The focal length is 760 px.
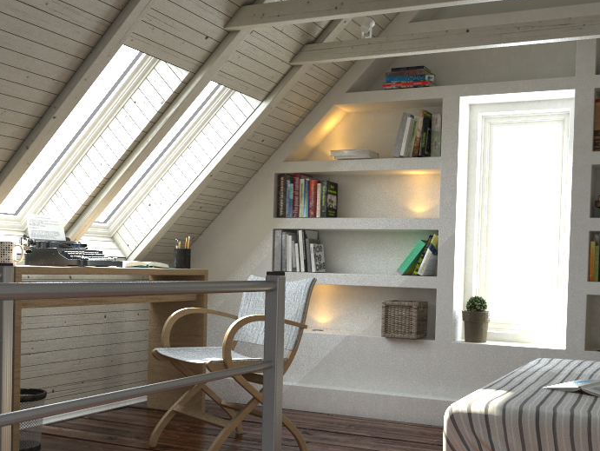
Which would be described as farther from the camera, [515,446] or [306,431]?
[306,431]

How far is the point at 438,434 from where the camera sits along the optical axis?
12.3ft

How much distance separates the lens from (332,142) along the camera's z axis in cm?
470

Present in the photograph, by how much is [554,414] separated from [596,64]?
236cm

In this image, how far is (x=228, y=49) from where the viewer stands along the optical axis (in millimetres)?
3555

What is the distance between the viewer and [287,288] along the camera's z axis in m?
3.54

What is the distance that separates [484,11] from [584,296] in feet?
5.53

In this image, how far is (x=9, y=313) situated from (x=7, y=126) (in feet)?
4.33

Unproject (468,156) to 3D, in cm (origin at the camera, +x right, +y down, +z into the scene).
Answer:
(95, -39, 429)

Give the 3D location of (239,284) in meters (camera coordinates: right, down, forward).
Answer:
(-0.12, 0.12, 1.51)

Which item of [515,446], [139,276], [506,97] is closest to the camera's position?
[515,446]

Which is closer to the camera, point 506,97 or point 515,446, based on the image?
point 515,446

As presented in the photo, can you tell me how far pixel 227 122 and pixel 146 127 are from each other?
2.11 ft

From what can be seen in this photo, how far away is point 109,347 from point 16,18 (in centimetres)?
213

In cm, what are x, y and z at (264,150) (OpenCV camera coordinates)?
(-20, -43, 455)

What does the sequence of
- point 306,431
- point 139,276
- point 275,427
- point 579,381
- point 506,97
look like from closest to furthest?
point 275,427 → point 579,381 → point 306,431 → point 506,97 → point 139,276

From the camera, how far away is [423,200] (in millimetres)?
4397

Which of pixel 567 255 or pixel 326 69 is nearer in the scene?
pixel 567 255

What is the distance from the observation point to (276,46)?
384 cm

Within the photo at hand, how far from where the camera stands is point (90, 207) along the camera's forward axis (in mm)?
3852

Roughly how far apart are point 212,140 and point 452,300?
1572mm

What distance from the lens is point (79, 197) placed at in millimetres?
3835

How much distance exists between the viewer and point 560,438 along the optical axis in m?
2.00
